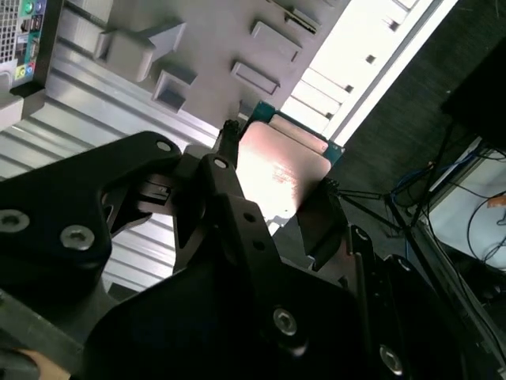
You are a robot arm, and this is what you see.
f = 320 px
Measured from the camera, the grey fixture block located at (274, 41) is 33.7 centimetres away.
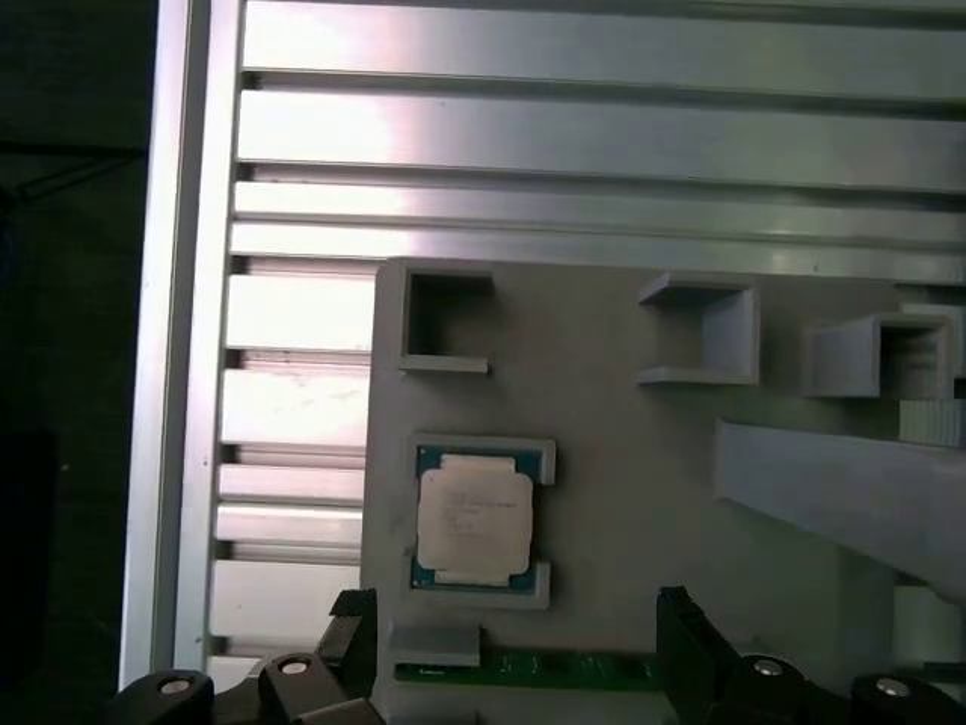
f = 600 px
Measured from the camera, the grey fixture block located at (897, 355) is 22.4 centimetres away.
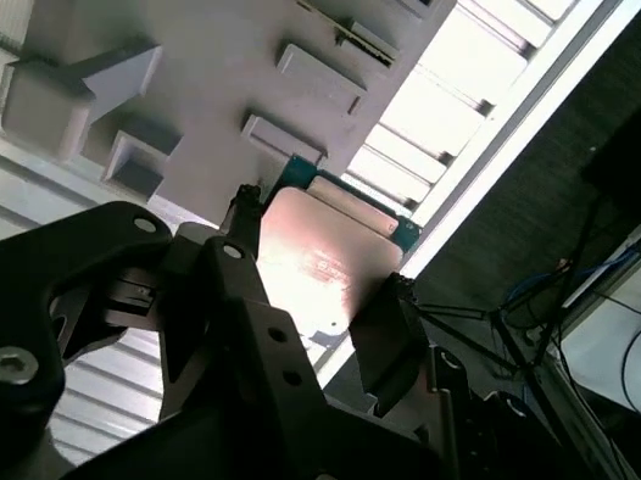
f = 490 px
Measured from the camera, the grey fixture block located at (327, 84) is 29.6 centimetres away.
